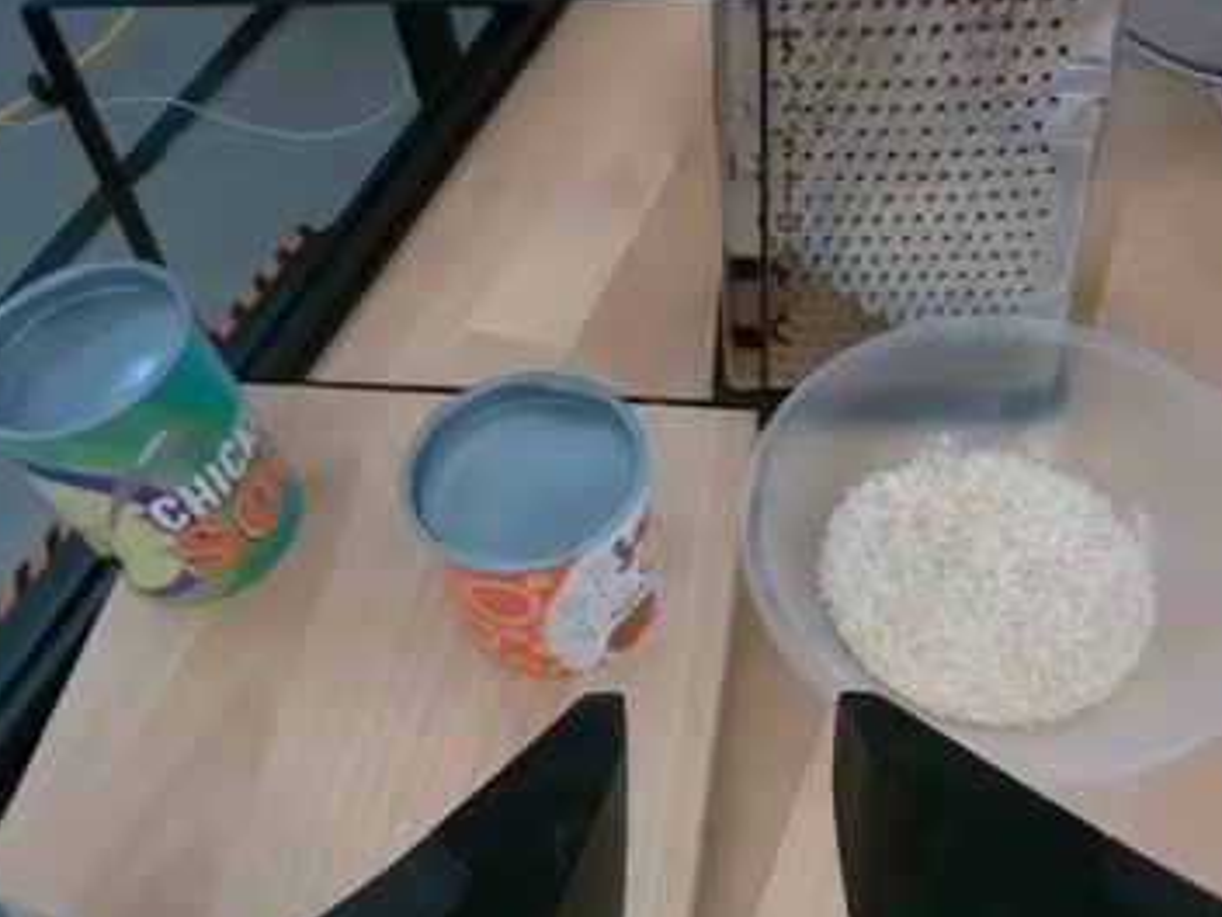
> would the green-labelled can at (126, 425) be more than 15 centimeters across
(A) No
(B) Yes
(A) No
> I'm wondering whether the orange-labelled can at (536, 512) is less wide than 9.5 centimeters.
(A) Yes
(B) No
(A) Yes
> Not the pixel distance, the real one: how far is the green-labelled can at (126, 425) from the pale wooden shelf at (369, 686)?
(A) 88.9 centimeters
(B) 42.7 centimeters
(C) 9.8 centimeters
(D) 20.5 centimeters
(C) 9.8 centimeters
> How long is it, the green-labelled can at (126, 425)?
(A) 29.1 centimeters
(B) 10.4 centimeters
(C) 17.4 centimeters
(D) 48.8 centimeters
(B) 10.4 centimeters
> I want to know how far the green-labelled can at (126, 425) is from the camera.
(A) 13.6 centimeters
(B) 60.6 centimeters
(C) 28.7 centimeters
(C) 28.7 centimeters
